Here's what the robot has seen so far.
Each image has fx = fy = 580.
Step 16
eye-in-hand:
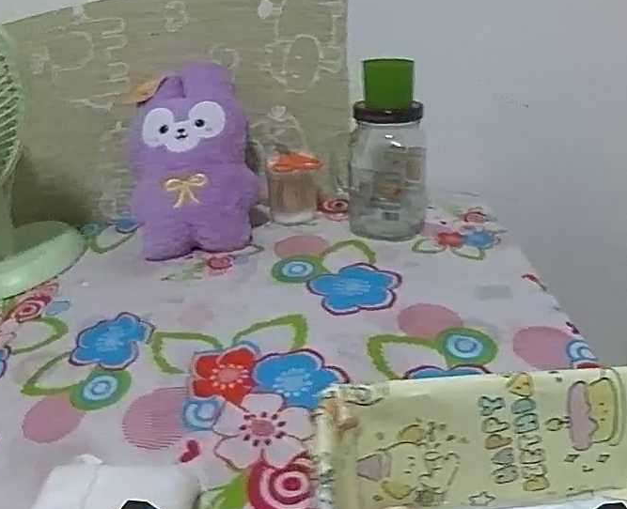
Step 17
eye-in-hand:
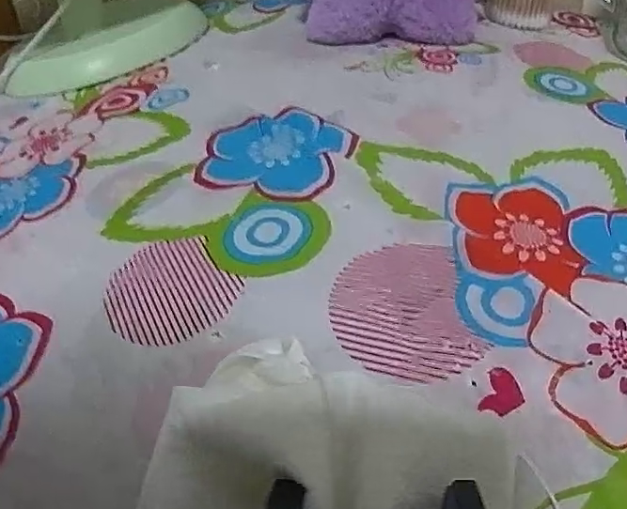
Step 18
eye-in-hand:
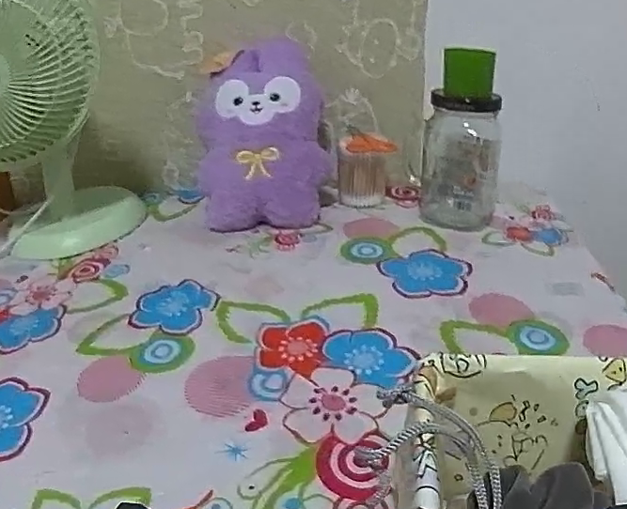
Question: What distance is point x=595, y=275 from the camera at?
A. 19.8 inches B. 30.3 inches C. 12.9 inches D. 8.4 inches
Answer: A

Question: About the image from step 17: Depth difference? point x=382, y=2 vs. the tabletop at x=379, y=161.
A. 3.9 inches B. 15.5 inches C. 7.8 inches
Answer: A

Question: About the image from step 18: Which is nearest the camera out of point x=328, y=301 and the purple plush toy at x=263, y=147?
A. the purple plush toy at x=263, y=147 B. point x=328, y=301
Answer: B

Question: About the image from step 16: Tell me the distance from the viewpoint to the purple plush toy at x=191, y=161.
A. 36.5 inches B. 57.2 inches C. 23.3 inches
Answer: C

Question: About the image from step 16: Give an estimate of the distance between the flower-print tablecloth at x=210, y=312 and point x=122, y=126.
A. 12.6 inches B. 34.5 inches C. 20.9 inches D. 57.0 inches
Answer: A

